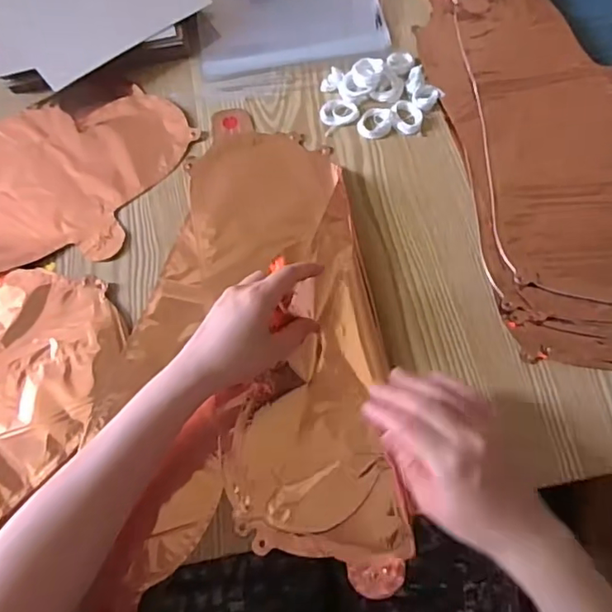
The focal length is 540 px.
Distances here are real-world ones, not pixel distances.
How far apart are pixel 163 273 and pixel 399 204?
0.745 ft

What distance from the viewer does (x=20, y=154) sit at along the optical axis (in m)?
0.57

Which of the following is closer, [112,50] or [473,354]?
[473,354]

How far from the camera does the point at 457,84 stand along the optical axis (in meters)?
0.55

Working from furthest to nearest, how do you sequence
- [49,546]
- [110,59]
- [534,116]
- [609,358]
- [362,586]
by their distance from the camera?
[110,59]
[534,116]
[609,358]
[362,586]
[49,546]

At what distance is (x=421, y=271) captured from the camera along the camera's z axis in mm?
477

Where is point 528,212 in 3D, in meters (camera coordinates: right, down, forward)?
(0.202, -0.084, 0.481)

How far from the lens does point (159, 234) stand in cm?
51.4

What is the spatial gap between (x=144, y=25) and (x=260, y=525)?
0.53 metres

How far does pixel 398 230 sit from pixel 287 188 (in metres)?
0.11

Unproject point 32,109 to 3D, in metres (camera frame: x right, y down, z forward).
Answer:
(-0.292, -0.211, 0.593)

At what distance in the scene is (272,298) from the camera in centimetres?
40.5

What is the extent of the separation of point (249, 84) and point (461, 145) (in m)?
0.23

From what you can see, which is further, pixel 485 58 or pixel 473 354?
pixel 485 58

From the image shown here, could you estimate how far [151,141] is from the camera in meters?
0.56

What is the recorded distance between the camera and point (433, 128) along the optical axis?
1.753 feet

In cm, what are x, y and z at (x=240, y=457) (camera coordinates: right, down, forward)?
(-5.0, 11.7, 42.3)

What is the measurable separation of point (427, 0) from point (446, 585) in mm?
596

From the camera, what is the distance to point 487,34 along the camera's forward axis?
1.841ft

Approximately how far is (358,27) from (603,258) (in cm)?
35.7

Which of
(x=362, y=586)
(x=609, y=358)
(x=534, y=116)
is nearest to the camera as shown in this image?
(x=362, y=586)

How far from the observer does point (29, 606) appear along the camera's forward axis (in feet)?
1.08

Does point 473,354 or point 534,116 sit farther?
point 534,116
